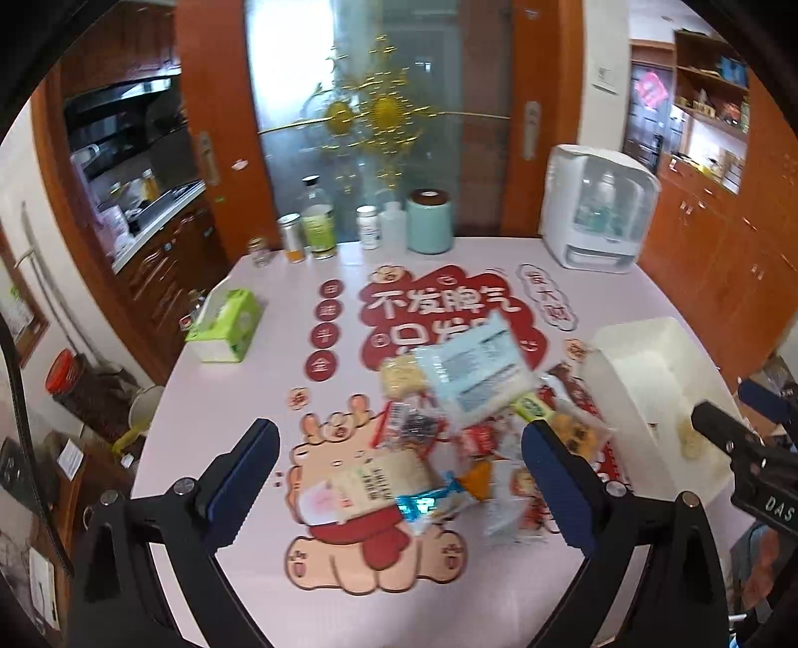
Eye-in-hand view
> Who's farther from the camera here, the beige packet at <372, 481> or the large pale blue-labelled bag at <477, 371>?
The large pale blue-labelled bag
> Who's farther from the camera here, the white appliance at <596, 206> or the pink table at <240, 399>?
The white appliance
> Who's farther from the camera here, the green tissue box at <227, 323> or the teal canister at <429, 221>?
The teal canister
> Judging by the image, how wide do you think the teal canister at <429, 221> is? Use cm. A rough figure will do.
10 cm
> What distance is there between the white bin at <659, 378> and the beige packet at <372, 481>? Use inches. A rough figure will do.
21 in
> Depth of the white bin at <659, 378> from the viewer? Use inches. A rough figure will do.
16 in
